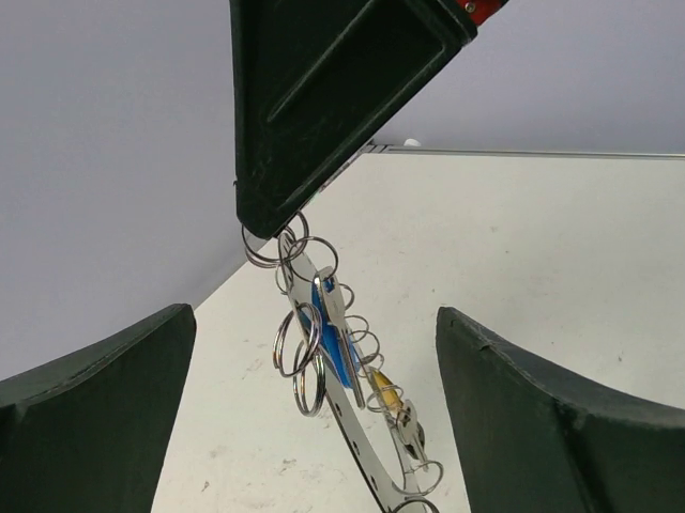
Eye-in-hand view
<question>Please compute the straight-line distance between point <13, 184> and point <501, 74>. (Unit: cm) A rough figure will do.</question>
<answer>74</answer>
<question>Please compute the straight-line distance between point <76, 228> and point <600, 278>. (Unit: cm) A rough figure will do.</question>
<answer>68</answer>
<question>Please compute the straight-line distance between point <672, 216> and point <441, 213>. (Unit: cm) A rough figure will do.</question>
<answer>29</answer>
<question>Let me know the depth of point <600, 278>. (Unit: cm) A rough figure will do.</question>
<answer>51</answer>
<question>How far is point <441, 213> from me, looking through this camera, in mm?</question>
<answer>715</answer>
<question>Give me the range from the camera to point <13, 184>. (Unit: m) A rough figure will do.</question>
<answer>0.58</answer>
